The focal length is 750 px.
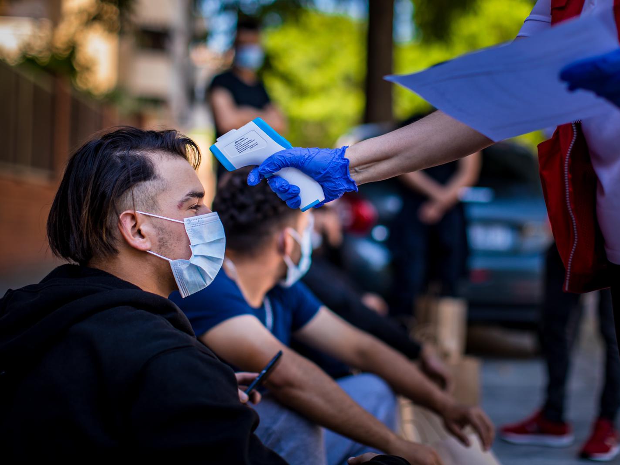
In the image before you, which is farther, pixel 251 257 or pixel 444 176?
pixel 444 176

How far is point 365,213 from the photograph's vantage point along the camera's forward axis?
19.5 feet

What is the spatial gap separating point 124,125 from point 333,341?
4.88ft

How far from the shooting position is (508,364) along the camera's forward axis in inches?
246

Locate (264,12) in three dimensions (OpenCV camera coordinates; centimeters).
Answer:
(-66, -318, 1078)

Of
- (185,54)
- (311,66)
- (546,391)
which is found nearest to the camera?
(546,391)

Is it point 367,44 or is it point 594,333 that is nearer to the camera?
point 594,333

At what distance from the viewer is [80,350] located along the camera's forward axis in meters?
1.45

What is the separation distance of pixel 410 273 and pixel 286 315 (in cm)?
260

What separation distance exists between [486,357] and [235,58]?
3.36 metres

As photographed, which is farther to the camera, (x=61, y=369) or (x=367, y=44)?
(x=367, y=44)

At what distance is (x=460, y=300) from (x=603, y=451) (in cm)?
182

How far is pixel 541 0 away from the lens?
1.85 m

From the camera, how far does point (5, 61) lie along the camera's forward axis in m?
10.1

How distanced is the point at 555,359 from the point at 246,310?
7.49 feet

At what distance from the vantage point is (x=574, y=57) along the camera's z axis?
1.35 meters

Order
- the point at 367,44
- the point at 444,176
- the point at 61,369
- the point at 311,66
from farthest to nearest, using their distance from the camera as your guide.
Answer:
the point at 311,66, the point at 367,44, the point at 444,176, the point at 61,369

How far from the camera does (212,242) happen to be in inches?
74.9

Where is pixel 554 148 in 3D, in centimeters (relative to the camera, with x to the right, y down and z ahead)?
(58, -20, 177)

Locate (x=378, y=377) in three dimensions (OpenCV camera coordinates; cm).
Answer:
(29, 62, 318)

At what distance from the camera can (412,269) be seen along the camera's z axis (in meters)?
5.46

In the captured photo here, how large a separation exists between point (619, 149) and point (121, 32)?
353 inches

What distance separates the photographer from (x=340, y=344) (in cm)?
311
